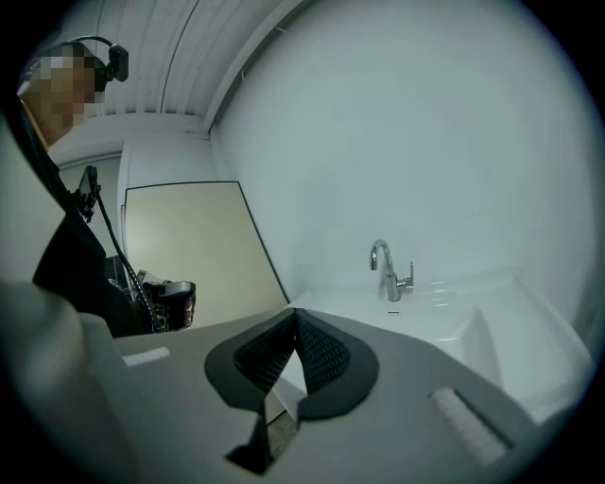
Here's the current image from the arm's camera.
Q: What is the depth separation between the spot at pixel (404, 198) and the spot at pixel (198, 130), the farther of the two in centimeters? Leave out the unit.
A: 85.5
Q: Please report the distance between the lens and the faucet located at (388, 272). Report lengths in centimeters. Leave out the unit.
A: 50.9
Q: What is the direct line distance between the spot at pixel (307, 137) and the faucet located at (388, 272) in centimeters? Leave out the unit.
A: 77.3
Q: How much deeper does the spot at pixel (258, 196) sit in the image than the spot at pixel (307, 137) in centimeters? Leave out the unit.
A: 38.4
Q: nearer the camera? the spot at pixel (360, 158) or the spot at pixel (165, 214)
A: spot at pixel (360, 158)
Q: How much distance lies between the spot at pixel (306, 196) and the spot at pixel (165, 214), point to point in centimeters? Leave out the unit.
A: 92.7
